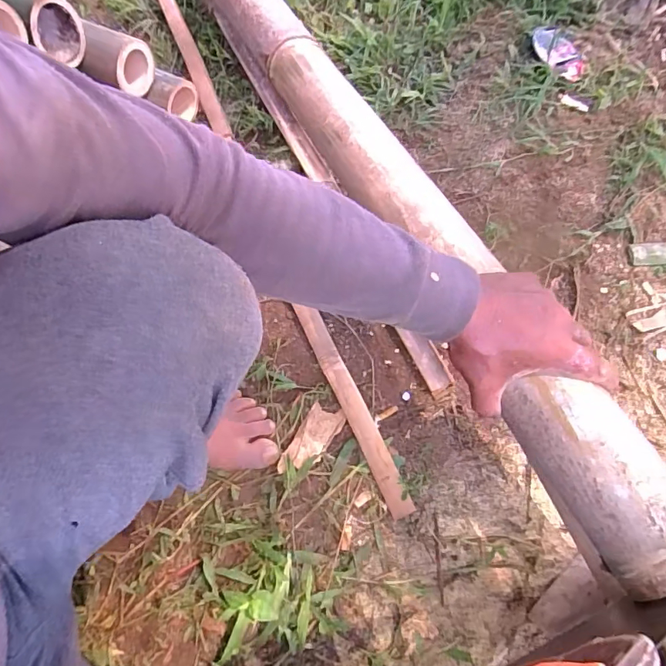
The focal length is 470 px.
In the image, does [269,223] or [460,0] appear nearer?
[269,223]

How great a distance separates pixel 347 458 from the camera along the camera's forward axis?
1.902 feet

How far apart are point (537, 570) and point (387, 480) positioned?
197mm

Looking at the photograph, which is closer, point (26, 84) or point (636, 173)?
point (26, 84)

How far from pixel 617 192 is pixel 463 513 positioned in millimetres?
571

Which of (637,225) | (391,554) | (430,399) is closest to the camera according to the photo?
(391,554)

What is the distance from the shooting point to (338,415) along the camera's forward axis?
2.003ft

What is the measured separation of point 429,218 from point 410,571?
395mm

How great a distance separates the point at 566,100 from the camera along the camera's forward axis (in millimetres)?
851

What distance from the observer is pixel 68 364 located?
19.7cm

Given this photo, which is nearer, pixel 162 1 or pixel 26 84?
pixel 26 84

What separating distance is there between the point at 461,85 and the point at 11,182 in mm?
852

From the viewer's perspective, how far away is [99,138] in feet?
0.746

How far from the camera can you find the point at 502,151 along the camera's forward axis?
2.623 ft

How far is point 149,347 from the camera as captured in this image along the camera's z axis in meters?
0.201

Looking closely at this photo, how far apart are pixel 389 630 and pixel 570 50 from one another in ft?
3.391

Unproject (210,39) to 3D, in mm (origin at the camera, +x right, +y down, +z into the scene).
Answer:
(-239, -573, 911)

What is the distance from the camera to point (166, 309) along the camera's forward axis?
0.679ft

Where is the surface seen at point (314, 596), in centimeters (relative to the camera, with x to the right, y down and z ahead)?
(-2.0, 28.4, 50.4)

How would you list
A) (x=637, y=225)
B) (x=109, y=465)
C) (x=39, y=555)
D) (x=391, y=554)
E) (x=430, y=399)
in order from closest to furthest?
1. (x=109, y=465)
2. (x=39, y=555)
3. (x=391, y=554)
4. (x=430, y=399)
5. (x=637, y=225)

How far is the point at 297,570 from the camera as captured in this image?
1.707ft

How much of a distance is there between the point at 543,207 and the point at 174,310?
0.710 m

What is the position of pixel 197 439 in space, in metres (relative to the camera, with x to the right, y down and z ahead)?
(-0.072, 0.057, 0.248)
